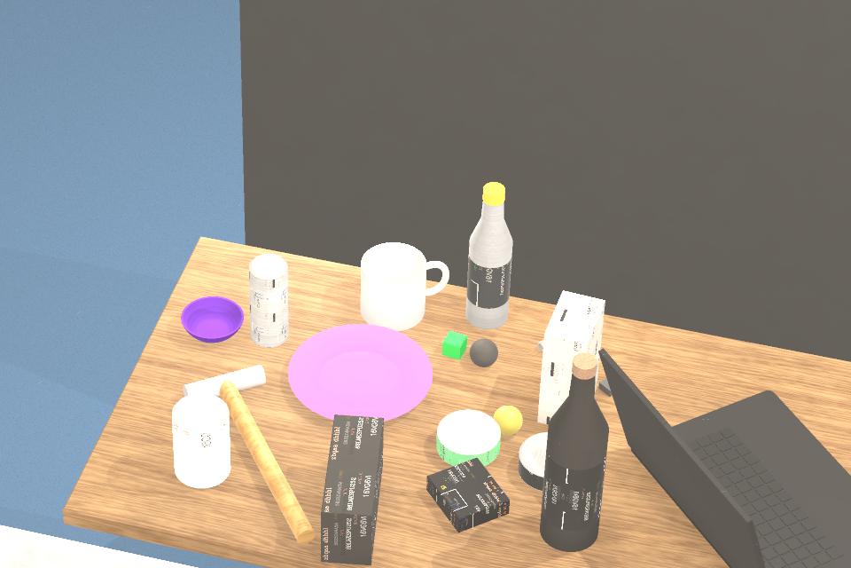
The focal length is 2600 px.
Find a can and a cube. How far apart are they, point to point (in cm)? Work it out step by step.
Can: pixel (201, 440), depth ≈ 334.5 cm
Cube: pixel (455, 345), depth ≈ 359.1 cm
Gap across the image ≈ 34.9 cm
Depth gap = 359.1 − 334.5 = 24.6 cm
Total distance = √(gap across the image² + depth gap²) = √(34.9² + 24.6²) = 42.7 cm
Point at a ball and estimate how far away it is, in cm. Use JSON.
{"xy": [508, 419], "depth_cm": 347.2}
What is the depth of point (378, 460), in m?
3.328
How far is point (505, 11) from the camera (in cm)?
368.6
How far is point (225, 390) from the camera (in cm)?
351.5
